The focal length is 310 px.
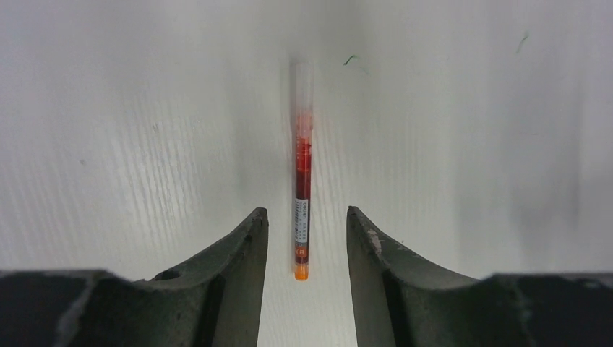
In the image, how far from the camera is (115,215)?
7.10 inches

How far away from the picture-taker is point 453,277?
0.244ft

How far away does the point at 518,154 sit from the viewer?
0.24 meters

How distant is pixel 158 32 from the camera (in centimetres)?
16.7

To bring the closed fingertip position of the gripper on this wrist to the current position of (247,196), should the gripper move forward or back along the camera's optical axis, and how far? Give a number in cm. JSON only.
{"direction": "forward", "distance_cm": 4.9}

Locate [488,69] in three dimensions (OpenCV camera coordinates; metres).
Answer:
(0.127, -0.075, 0.223)

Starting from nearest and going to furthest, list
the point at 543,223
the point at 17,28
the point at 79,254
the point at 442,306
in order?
1. the point at 442,306
2. the point at 17,28
3. the point at 79,254
4. the point at 543,223

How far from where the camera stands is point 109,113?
16.9cm

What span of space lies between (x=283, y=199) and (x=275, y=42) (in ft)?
0.32

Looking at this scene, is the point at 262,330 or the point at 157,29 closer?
the point at 157,29

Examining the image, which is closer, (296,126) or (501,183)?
(296,126)

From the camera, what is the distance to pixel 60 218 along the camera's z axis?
174mm

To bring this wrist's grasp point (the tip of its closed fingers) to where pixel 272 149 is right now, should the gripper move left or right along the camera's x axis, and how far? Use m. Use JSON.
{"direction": "left", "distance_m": 0.022}

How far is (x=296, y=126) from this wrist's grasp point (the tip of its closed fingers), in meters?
0.07

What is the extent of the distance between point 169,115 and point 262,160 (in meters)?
0.06

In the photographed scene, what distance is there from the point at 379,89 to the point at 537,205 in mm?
177

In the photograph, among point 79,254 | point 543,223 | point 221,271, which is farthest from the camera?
point 543,223

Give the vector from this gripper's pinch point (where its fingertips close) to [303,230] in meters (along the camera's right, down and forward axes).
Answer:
(-0.003, 0.018, 0.057)

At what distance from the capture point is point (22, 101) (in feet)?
0.52

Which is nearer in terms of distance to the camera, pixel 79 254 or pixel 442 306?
pixel 442 306

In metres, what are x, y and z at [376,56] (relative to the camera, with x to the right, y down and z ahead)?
(0.042, -0.076, 0.200)

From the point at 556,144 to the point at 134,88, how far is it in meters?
0.31

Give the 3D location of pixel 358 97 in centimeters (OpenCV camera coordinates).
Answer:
(3.0, -5.0, 20.3)

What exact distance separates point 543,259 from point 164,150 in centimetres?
32.0

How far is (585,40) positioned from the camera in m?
0.24

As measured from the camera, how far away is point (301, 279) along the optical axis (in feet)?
0.70

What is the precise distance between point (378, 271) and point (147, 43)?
0.17 metres
